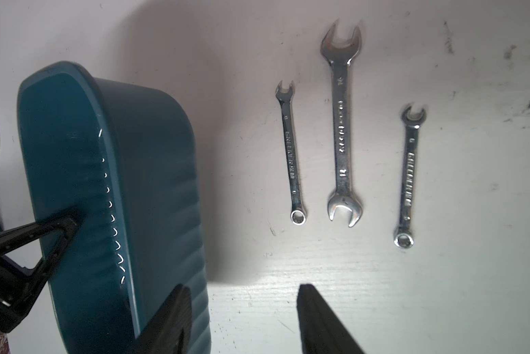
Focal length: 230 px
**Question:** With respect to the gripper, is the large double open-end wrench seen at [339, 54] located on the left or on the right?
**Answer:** right

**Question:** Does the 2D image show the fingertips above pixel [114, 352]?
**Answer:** yes

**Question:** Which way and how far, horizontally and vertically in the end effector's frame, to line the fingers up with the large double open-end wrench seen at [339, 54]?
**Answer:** 0.076 m right, 0.079 m up

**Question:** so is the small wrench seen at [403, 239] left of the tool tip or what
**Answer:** no

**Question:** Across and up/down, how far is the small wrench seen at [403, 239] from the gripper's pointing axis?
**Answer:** 0.123 m right, 0.039 m down

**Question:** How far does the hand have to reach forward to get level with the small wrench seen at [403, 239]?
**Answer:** 0.072 m

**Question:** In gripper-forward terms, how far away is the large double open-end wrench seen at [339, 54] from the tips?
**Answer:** 0.138 m

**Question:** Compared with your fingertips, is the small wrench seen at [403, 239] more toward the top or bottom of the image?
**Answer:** top

